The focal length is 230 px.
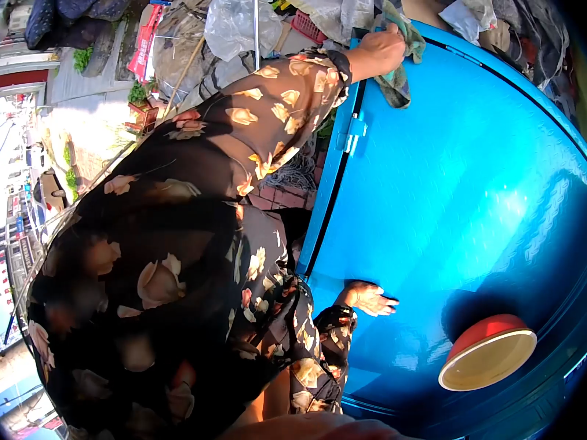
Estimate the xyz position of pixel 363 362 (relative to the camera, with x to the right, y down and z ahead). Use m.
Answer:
(0.317, 0.622, 0.811)

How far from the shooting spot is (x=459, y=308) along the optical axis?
51.6cm

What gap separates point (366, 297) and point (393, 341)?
279mm

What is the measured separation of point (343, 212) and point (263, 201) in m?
0.936

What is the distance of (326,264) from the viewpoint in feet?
2.158

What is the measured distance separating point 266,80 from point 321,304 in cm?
67.8

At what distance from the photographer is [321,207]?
59.2cm

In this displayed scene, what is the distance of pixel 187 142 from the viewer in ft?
0.456

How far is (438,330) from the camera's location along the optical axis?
1.898 ft

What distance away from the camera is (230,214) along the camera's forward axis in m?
0.132

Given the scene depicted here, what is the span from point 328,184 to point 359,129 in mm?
161

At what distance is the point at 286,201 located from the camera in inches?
52.10

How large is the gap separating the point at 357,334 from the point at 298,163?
0.855m

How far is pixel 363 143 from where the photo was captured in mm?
458

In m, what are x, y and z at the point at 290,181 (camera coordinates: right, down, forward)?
(-0.018, -0.210, 1.218)

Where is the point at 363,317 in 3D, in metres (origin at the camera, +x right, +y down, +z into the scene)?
(0.236, 0.324, 0.679)

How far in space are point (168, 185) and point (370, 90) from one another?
44.8cm

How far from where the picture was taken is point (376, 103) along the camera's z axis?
0.406 meters
